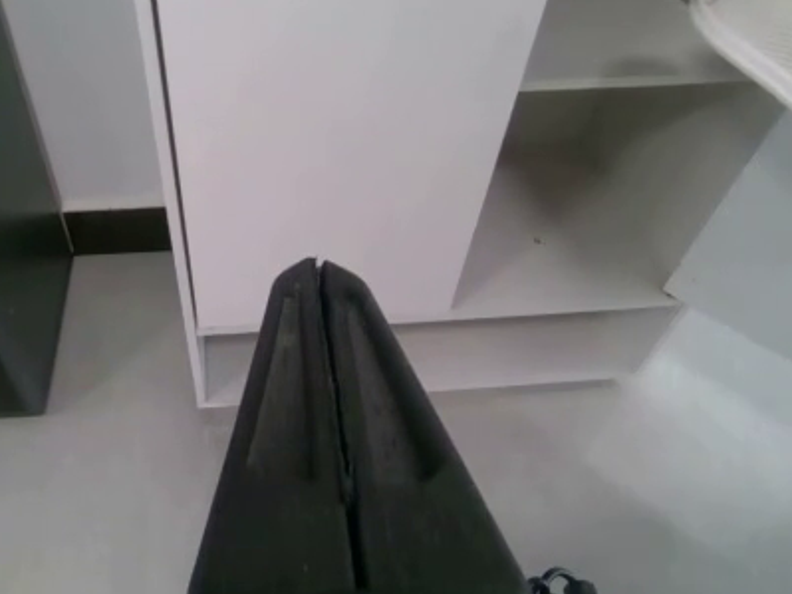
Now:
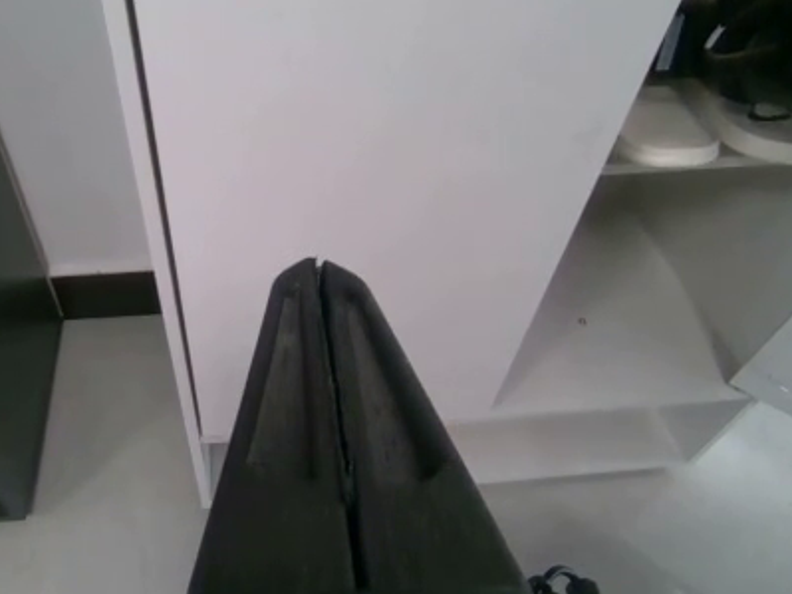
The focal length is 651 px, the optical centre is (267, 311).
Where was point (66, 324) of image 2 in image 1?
[76, 260]
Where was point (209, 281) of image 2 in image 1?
[203, 170]
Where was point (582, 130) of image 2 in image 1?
[506, 33]
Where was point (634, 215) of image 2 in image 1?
[588, 155]
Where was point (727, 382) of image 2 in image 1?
[661, 289]
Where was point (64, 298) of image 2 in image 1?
[75, 234]
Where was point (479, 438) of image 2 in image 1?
[442, 343]
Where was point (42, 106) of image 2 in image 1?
[60, 48]
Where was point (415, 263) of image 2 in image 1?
[376, 157]
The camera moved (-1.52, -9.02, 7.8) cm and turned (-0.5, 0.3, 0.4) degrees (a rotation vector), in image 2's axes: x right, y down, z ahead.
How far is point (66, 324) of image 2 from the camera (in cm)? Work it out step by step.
Same point in image 1: (76, 260)
Lens distortion: small
Without the rotation = (76, 260) rotated by (0.5, -0.3, -0.4) degrees = (72, 256)
Parallax in y = 256 - 324 = -68 px
Pixels from centre = 256 - 311 = -55 px
Depth = (focal length × move down - pixels from centre × move ahead) / parallax = (651 × (-9.02) - (-55) × 7.8) / (-68) = (-5872.02 - (-429)) / (-68) = -5443.02 / (-68) = 80.0 cm
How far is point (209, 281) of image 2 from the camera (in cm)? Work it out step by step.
Same point in image 1: (203, 170)
Lens distortion: small
Without the rotation = (203, 170) rotated by (0.5, -0.3, -0.4) degrees = (198, 164)
Parallax in y = 164 - 281 = -117 px
Pixels from centre = 164 - 311 = -147 px
Depth = (focal length × move down - pixels from centre × move ahead) / parallax = (651 × (-9.02) - (-147) × 7.8) / (-117) = (-5872.02 - (-1146.6)) / (-117) = -4725.42 / (-117) = 40.4 cm
